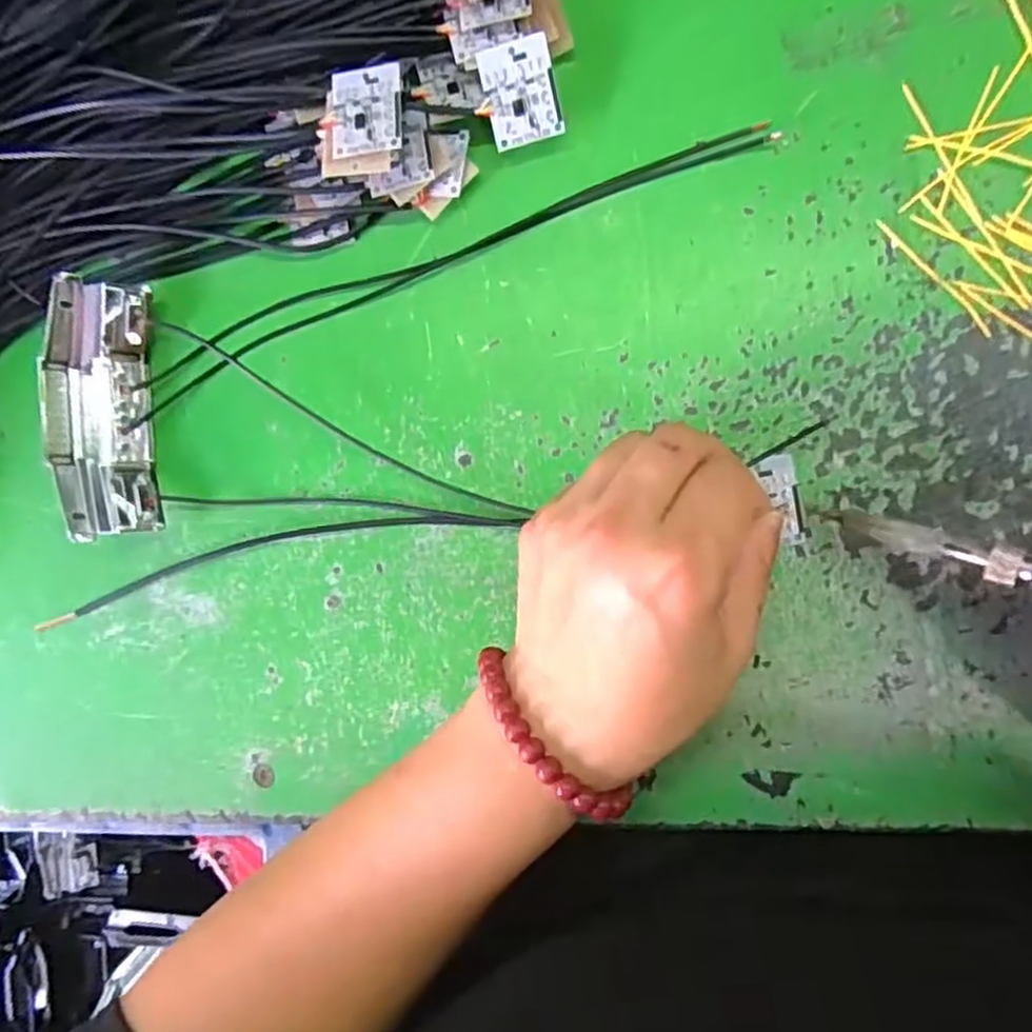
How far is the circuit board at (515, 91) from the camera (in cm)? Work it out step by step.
Endpoints: (509, 40), (534, 143)
True size ≈ 3.8 cm
Apparent size = √((534 - 509)² + (143 - 40)²) = 106 px
Focal length ≈ 730 px
Depth = focal length × true size / apparent size = 730 × 3.8 / 106 = 26.2 cm
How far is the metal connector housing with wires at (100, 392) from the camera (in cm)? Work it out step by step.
Endpoints: (76, 275), (92, 542)
True size ≈ 10.6 cm
Apparent size = √((92 - 76)² + (542 - 275)²) = 267 px
Depth = focal length × true size / apparent size = 730 × 10.6 / 267 = 29.0 cm
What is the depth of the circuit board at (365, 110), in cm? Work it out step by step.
Endpoints: (366, 67), (366, 155)
True size ≈ 3.1 cm
Apparent size = 155 - 67 = 88 px
Depth = focal length × true size / apparent size = 730 × 3.1 / 88 = 25.7 cm
